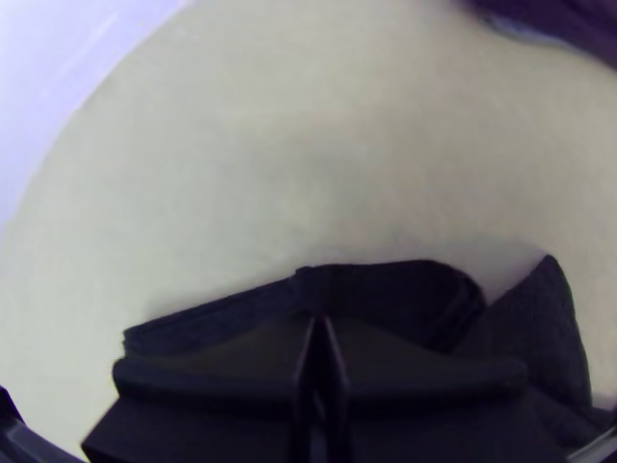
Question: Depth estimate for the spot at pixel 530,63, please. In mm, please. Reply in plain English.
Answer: Roughly 133 millimeters.

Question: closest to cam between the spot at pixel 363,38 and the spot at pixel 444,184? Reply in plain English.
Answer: The closer one is the spot at pixel 444,184.

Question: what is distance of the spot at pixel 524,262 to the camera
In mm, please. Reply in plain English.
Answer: 118 millimeters or so.

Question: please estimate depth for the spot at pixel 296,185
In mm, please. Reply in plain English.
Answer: Close to 149 millimeters.

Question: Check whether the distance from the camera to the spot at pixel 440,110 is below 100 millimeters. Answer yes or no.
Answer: No.

